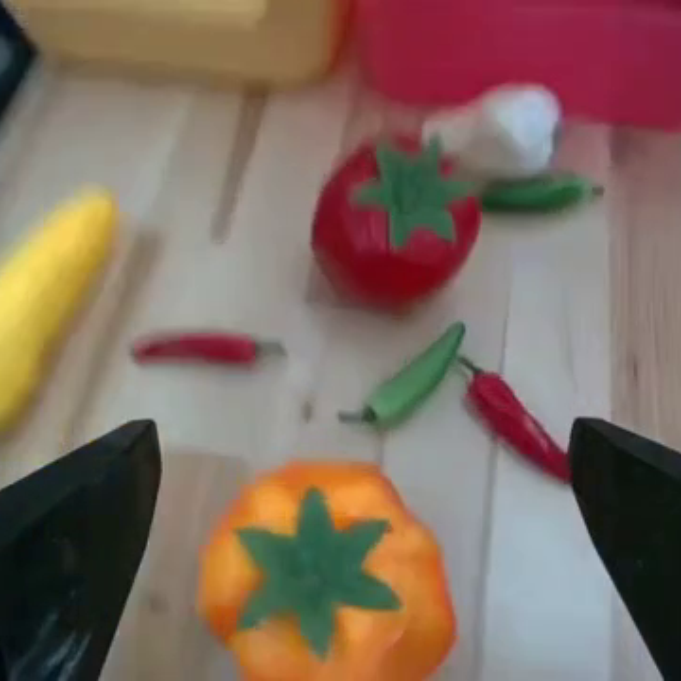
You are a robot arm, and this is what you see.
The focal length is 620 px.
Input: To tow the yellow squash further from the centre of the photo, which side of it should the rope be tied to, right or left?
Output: left
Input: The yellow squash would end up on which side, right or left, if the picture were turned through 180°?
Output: right
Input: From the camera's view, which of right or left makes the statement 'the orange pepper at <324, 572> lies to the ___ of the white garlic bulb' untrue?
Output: right
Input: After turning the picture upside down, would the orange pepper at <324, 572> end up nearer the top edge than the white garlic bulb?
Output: yes
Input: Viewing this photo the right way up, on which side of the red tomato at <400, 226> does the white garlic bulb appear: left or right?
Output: right
